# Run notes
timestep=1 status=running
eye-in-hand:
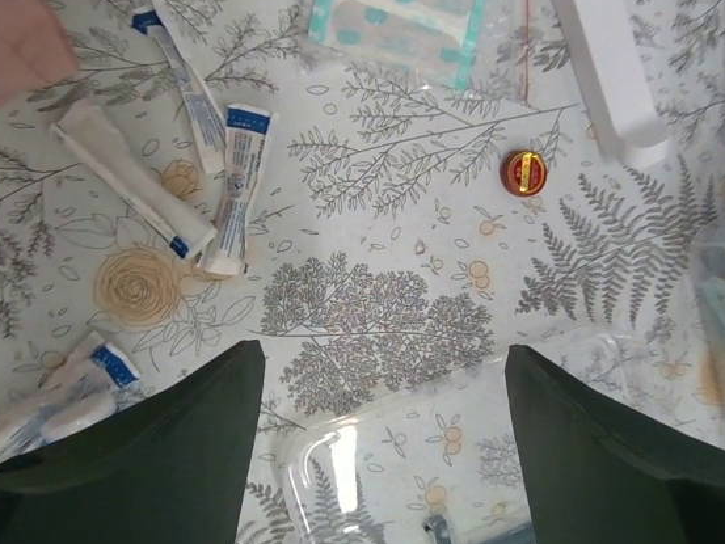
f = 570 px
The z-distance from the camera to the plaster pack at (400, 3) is 29.5 centimeters.
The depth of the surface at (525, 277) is 32.4 centimeters.
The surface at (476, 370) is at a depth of 32.1 centimeters.
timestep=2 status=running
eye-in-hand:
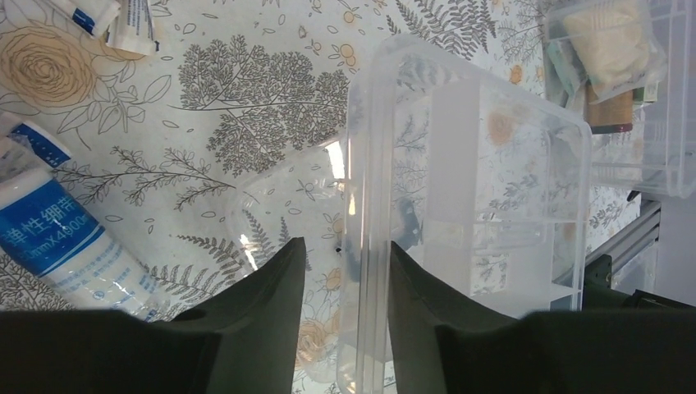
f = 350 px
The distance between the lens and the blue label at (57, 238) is 16.0 centimeters.
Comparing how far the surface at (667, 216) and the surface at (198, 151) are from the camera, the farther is the surface at (667, 216).
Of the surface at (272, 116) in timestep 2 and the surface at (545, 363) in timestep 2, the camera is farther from the surface at (272, 116) in timestep 2.
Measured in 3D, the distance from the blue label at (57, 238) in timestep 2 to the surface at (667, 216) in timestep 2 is 87.9 centimeters.
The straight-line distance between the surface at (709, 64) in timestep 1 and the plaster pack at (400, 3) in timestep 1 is 20.3 centimeters.
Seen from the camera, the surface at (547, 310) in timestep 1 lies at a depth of 32.8 centimeters.
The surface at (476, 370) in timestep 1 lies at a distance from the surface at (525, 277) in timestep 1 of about 6.1 centimeters.
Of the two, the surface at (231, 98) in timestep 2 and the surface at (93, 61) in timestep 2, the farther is the surface at (231, 98) in timestep 2.
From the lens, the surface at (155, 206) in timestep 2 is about 20.9 centimeters away.
